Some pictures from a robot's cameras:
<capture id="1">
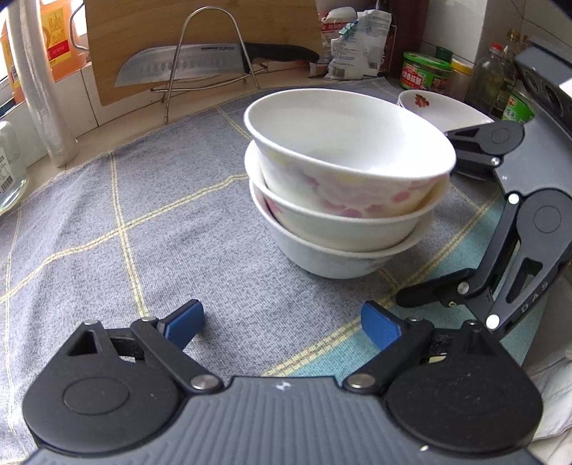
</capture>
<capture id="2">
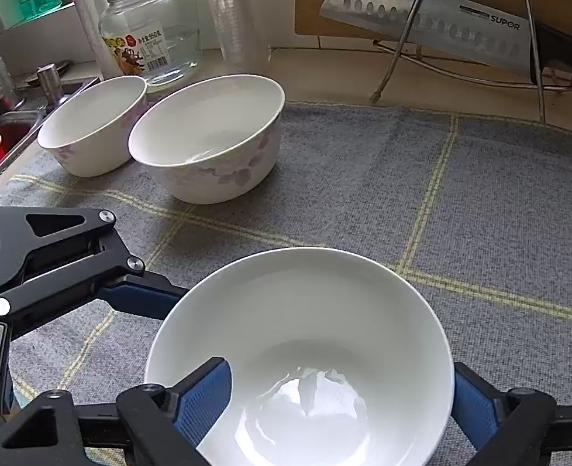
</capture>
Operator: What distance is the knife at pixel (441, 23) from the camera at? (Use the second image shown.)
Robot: 0.291 m
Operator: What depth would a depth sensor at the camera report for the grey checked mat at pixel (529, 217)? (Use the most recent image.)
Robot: 0.240 m
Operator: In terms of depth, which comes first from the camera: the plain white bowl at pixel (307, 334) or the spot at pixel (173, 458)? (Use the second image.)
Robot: the spot at pixel (173, 458)
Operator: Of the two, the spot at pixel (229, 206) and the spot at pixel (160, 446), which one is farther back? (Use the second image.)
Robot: the spot at pixel (229, 206)
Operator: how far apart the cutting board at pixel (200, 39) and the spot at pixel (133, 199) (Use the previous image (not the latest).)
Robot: 0.236 m
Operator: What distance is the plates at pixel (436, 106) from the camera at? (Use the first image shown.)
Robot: 0.311 m
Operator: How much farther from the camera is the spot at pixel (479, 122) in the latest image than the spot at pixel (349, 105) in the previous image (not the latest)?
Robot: 0.148 m
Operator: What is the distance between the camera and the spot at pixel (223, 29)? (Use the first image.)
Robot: 0.274 m
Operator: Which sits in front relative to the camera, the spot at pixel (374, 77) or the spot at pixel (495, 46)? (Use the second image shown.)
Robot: the spot at pixel (495, 46)
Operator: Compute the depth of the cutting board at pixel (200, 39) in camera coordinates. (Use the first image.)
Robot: 0.268 m
